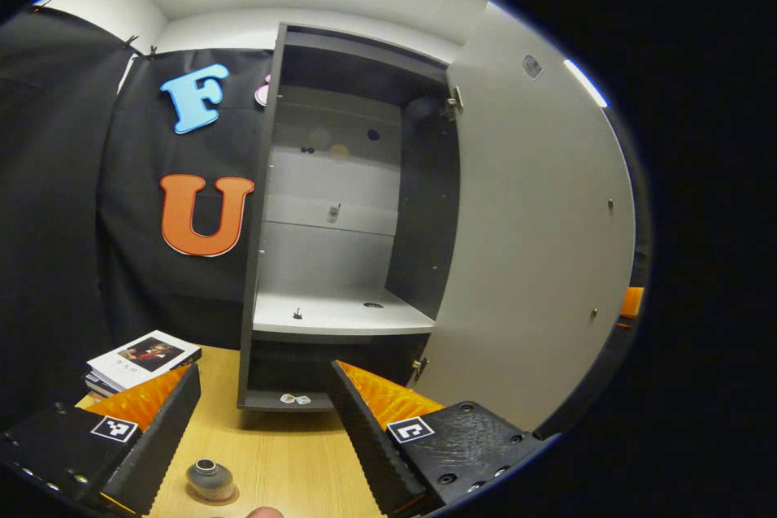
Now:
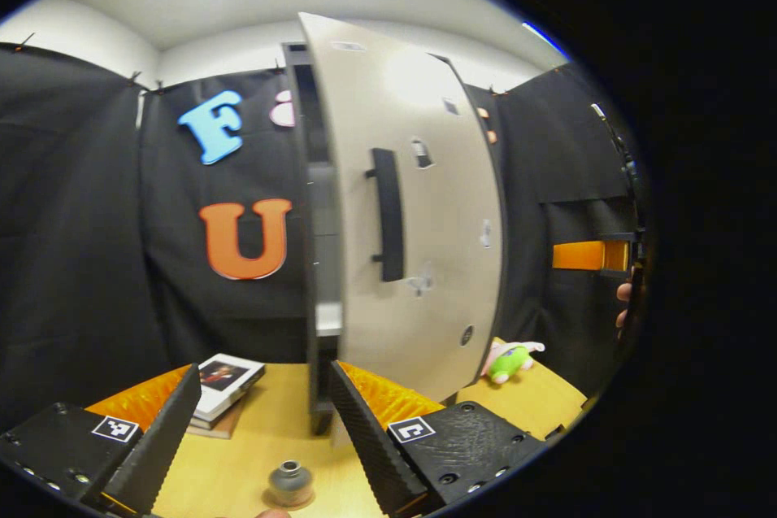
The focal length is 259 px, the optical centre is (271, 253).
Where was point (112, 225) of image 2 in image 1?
[71, 185]
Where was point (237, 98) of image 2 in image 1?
[225, 73]
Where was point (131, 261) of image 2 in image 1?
[83, 224]
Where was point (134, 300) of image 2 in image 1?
[80, 265]
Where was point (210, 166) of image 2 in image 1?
[180, 135]
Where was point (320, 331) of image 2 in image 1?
[256, 319]
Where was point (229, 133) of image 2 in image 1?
[208, 106]
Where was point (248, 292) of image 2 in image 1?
[194, 269]
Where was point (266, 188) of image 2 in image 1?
[232, 165]
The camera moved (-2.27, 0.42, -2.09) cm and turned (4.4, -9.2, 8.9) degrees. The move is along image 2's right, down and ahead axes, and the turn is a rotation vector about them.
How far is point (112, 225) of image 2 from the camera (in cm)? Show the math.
In image 1: (71, 185)
Lens distortion: too large to triangulate
Estimated depth ≈ 73.6 cm
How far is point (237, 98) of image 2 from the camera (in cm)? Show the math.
In image 1: (225, 73)
Lens distortion: too large to triangulate
Estimated depth ≈ 83.8 cm
